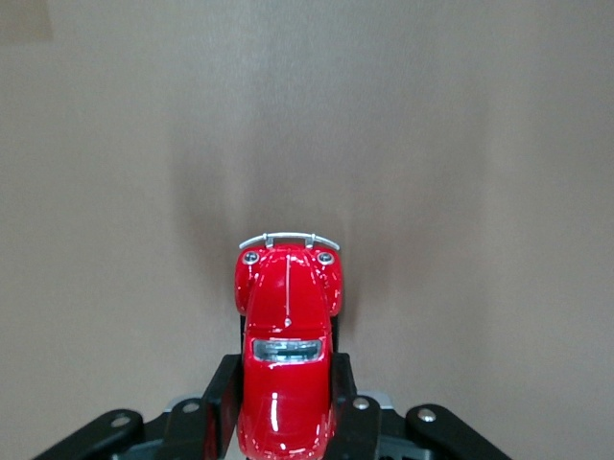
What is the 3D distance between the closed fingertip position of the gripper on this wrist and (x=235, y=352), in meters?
0.028

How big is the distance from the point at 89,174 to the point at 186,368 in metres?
0.100

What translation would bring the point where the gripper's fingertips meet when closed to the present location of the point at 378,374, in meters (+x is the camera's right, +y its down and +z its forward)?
(0.043, 0.005, 0.013)

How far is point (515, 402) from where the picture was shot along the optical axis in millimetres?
179

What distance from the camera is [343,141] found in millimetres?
162

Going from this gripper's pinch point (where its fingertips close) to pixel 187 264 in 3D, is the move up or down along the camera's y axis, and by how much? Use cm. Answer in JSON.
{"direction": "up", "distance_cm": 4.8}

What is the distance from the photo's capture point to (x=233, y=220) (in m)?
0.167

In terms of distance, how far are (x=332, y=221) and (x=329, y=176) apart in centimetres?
2.0

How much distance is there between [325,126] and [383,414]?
4.51 inches

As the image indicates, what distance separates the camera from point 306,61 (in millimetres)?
157

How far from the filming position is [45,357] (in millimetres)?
177

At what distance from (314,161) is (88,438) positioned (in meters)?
0.125

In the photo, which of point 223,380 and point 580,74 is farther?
point 580,74

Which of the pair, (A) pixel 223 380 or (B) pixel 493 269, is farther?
(B) pixel 493 269

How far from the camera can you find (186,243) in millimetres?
169

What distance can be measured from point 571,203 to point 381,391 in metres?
0.123

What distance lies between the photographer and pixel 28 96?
0.160m

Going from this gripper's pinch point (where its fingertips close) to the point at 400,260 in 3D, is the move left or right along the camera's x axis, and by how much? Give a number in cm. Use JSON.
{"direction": "right", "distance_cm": 5.2}

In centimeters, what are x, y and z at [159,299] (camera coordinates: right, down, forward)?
(-7.0, 3.0, 17.3)

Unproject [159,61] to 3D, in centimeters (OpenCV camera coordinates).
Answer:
(-6.4, -7.4, 15.8)

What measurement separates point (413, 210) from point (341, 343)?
0.231 feet

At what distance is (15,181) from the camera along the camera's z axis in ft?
0.542

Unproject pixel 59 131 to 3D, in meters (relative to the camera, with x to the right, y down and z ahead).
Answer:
(-0.110, -0.045, 0.162)

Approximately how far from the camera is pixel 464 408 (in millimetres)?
180
